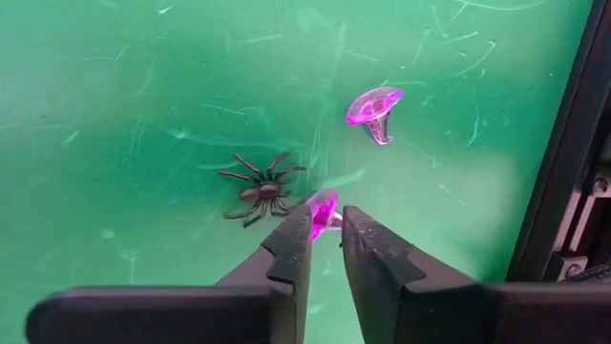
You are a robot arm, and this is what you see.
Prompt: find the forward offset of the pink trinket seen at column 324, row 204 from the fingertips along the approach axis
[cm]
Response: Approximately 2.0 cm.

